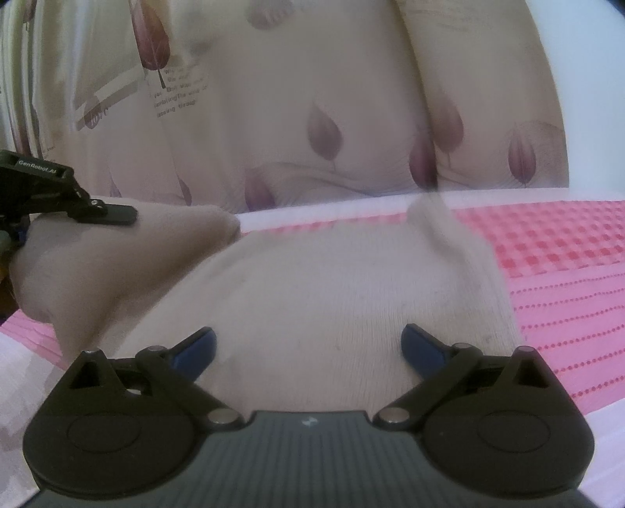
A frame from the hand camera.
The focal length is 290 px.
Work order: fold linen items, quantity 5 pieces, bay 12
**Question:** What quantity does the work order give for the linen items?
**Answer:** 5 pieces

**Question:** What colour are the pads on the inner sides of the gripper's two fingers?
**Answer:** The pads are dark blue.

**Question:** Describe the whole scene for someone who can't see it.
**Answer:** A gripper with two dark fingers points at a crumpled piece of cloth spread over a patterned covering. Another dark gripper reaches in from the left, over a raised part of the cloth. A curtain printed with leaves and some writing hangs behind.

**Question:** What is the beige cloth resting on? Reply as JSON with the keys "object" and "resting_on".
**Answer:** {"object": "beige cloth", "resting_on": "pink and white patterned fabric"}

**Question:** Give me the direct distance from pixel (x=194, y=69) to the leaf-print curtain at (x=313, y=97). In cm, please. Tell me briefly.
**Answer:** Just about 20.8 cm.

